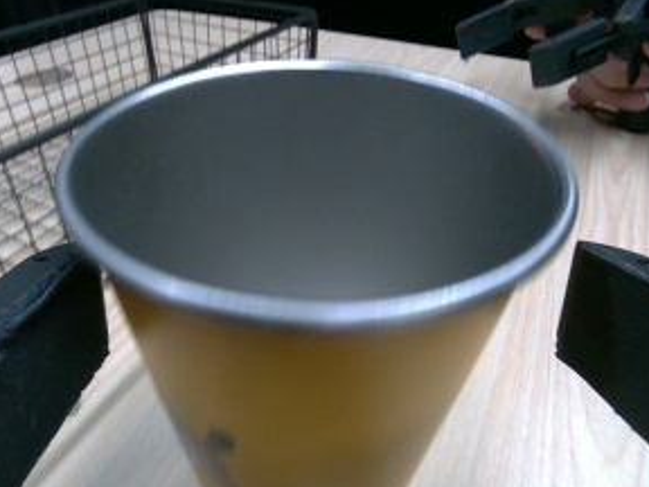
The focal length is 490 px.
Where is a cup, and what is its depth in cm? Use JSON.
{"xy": [307, 192], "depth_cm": 13.1}
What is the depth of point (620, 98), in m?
0.322
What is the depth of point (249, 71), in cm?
11.7
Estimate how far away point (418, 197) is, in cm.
11.9
